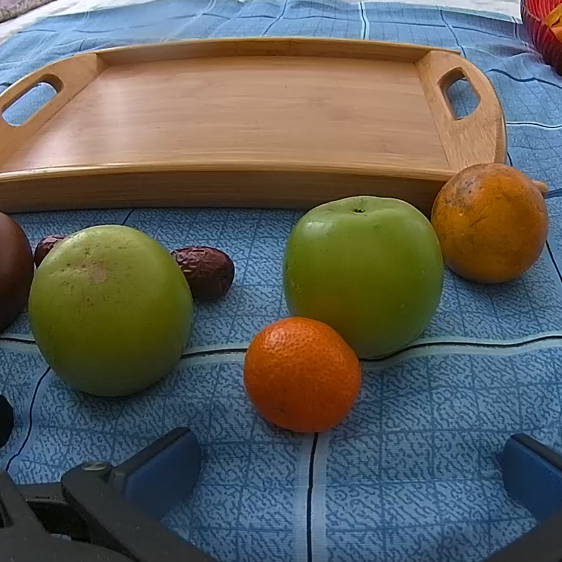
From this photo, how wide is the orange at 301,374?
=> About 3.5cm
What's the 3D distance the green apple at 363,266 to the wrinkled date at 207,269?
=> About 7.0cm
Range to the green apple at 363,266?
=> About 15.1cm
